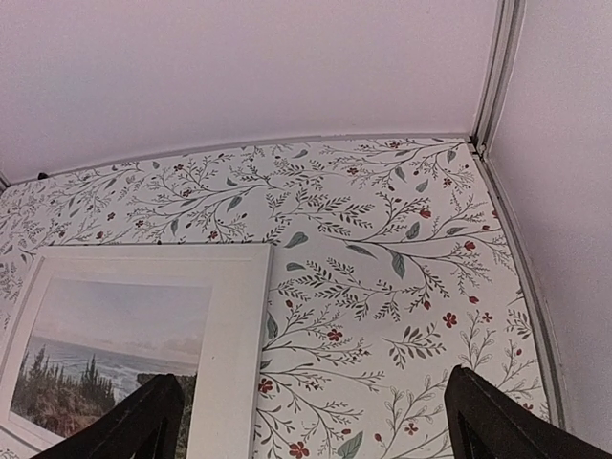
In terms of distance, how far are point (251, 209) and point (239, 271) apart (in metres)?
0.100

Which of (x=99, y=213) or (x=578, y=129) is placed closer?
(x=578, y=129)

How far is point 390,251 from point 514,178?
247mm

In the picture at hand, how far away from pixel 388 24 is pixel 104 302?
21.88 inches

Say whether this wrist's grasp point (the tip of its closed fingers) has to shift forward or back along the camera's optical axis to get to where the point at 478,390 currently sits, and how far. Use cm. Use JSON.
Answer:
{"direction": "back", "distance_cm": 2.0}

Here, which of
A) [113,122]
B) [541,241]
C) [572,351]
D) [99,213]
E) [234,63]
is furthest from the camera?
[113,122]

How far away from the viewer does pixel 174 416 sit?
9.0 centimetres

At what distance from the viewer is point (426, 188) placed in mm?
440

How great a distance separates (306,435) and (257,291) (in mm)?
171

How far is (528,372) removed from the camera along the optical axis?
27.0 centimetres

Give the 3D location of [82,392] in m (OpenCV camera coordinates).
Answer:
(-0.280, 0.205, 0.303)

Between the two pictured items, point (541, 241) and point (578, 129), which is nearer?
point (578, 129)

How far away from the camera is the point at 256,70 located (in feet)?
1.497

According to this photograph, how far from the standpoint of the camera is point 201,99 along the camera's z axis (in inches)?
19.58

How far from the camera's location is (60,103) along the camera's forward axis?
0.482 m

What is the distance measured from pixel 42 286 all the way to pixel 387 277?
533 mm

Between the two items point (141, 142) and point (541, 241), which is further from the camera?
point (141, 142)

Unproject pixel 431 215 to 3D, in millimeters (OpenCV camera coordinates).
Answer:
(164, -16, 412)

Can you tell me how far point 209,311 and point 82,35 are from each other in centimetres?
48.8

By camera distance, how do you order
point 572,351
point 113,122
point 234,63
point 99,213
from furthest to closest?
1. point 113,122
2. point 99,213
3. point 234,63
4. point 572,351

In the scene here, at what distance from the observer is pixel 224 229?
0.438 m

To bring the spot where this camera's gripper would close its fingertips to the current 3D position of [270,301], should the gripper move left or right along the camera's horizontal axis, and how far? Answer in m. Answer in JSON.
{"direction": "left", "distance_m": 0.044}

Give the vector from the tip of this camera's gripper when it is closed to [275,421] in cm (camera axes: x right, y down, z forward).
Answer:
(-3.3, 13.8, 18.8)

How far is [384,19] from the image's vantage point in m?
0.387

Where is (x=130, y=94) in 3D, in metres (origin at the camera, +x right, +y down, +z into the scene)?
(-0.310, -0.233, 0.480)

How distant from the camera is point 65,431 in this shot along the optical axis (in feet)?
0.880

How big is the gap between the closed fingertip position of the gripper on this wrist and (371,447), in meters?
0.231
